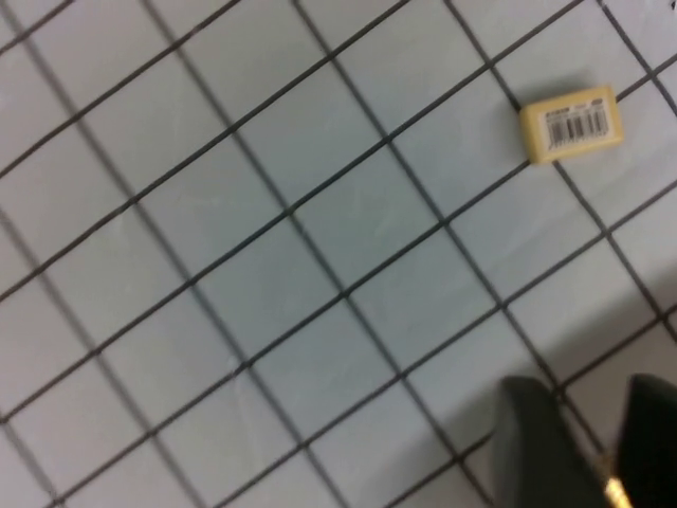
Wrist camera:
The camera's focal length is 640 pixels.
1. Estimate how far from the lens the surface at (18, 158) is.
27.0 centimeters
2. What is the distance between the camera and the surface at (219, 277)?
26.7 centimeters
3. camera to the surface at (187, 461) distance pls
27.1 centimeters
